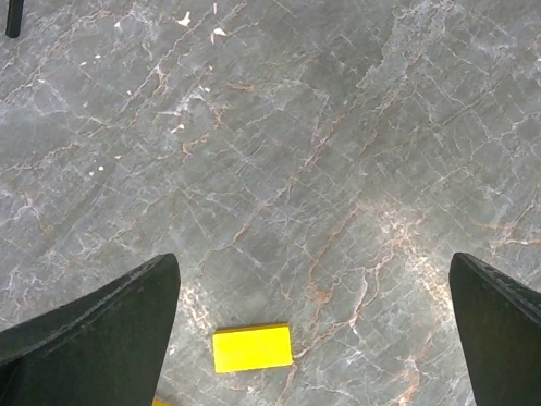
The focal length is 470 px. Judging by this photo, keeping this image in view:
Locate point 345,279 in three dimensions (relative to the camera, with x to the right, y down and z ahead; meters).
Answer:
(0.053, 0.053, 0.324)

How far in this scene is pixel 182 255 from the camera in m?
0.328

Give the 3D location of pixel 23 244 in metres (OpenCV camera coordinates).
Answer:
(-0.163, 0.028, 0.330)

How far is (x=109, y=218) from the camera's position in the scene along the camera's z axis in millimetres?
330

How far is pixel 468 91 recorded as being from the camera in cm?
33.0

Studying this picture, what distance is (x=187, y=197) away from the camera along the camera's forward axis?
0.330 metres

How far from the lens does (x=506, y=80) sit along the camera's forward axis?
0.330m

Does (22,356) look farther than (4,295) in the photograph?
No

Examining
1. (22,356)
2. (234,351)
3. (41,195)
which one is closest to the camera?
(22,356)

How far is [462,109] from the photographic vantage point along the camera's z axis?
329 mm

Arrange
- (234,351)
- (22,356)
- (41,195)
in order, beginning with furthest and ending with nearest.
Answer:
(41,195), (234,351), (22,356)

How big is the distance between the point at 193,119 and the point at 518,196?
0.784 feet

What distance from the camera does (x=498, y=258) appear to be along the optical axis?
1.057ft

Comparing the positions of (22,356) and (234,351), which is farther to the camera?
(234,351)

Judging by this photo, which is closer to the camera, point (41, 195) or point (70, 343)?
point (70, 343)

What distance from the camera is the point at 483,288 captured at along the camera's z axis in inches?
4.47

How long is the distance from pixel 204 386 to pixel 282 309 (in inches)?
2.88

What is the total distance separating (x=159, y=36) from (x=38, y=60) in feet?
0.272

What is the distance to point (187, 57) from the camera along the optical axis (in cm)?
33.6

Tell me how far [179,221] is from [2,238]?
4.56 inches

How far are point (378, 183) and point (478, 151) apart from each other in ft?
0.255

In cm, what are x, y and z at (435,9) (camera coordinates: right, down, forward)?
(12.2, -14.3, 33.4)
